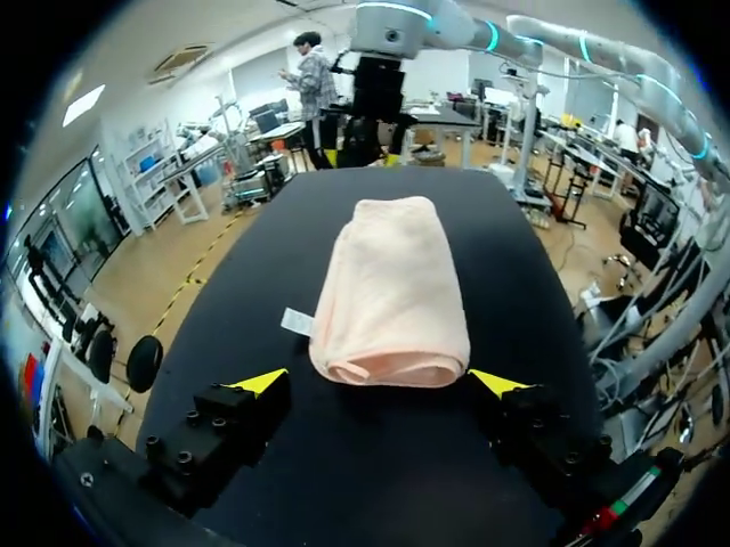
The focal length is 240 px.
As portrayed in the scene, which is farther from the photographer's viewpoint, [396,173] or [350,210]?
[396,173]

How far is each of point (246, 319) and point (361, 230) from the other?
23.7cm

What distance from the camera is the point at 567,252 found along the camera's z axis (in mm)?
1429

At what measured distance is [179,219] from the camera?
2.40 metres

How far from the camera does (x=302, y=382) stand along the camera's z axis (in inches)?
10.50

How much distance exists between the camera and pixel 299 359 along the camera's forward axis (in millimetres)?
289

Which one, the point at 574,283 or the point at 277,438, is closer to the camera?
the point at 277,438

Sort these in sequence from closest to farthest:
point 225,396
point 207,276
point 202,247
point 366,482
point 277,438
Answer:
1. point 225,396
2. point 366,482
3. point 277,438
4. point 207,276
5. point 202,247

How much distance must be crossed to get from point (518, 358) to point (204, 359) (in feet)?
1.45

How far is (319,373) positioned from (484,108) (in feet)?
13.78

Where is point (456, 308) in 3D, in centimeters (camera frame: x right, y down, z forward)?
(9.8, 3.1, 27.6)

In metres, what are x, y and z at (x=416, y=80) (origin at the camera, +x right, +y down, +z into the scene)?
(0.712, -3.395, 2.955)

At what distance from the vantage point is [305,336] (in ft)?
1.03

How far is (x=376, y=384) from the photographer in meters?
0.26

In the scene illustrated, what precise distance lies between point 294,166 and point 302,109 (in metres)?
1.01

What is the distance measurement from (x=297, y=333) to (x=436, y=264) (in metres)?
0.21

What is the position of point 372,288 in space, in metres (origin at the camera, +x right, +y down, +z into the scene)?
(-0.002, 0.008, 0.304)

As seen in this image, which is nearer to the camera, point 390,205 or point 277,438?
point 277,438

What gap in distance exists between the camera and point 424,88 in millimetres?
3029

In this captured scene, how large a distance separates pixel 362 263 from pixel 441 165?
2028 millimetres

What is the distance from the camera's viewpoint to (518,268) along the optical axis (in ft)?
1.21

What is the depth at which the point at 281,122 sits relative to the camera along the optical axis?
1.86 meters

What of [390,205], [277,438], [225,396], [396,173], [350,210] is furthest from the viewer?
[396,173]
